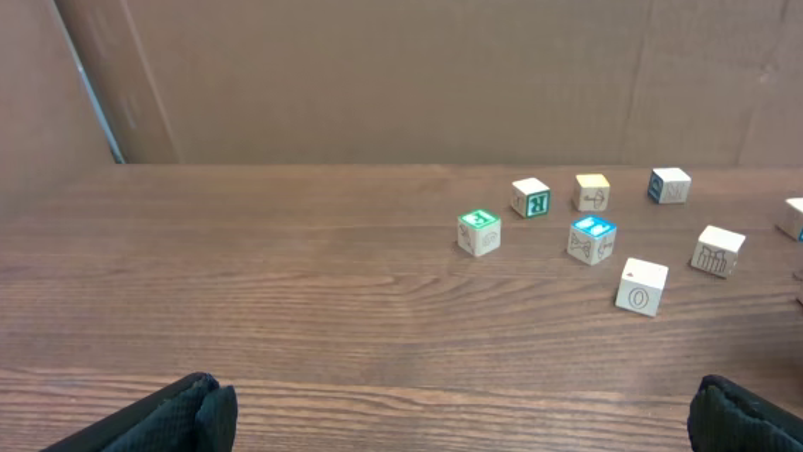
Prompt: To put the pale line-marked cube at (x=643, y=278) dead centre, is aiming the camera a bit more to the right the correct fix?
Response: yes

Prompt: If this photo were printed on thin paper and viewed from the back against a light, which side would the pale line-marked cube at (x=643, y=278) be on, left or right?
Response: left

